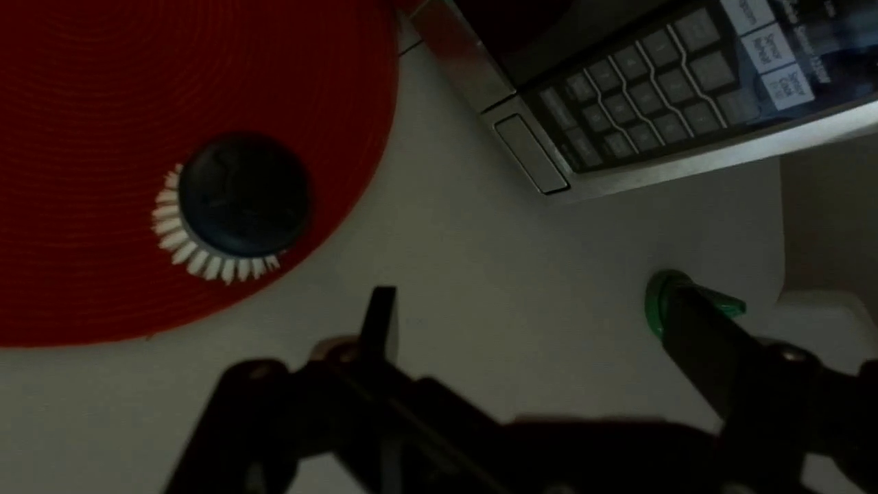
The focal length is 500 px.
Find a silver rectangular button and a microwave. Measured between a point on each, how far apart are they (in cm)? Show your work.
Silver rectangular button: pixel (513, 131), depth ≈ 34.3 cm
Microwave: pixel (632, 93), depth ≈ 26.9 cm
Gap across the image ≈ 5.3 cm
Depth gap = 34.3 - 26.9 = 7.4 cm
Total distance = sqrt(gap across the image^2 + depth gap^2) = sqrt(5.3^2 + 7.4^2) = 9.1 cm
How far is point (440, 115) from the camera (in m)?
0.368
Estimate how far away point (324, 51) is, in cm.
32.4
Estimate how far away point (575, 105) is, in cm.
29.7
